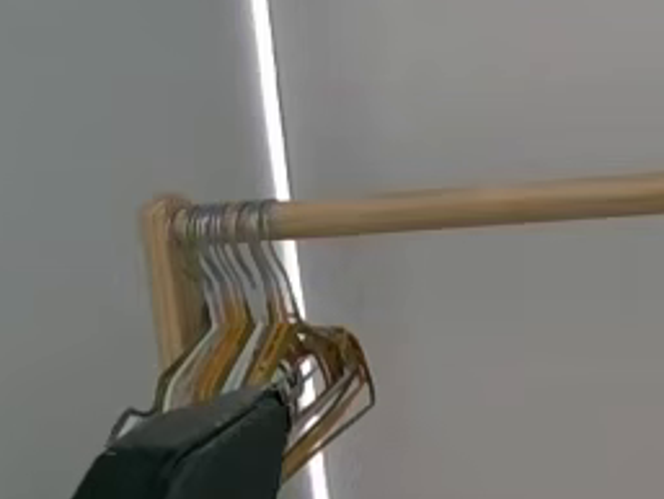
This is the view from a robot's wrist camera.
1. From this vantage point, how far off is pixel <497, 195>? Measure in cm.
72.1 centimeters
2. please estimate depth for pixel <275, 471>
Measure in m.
0.101 meters
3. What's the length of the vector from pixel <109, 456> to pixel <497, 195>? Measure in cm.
65.6 centimeters
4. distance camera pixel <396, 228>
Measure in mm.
758 millimeters
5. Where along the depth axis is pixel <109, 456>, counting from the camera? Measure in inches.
3.2 inches
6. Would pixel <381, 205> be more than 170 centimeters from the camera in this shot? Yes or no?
No
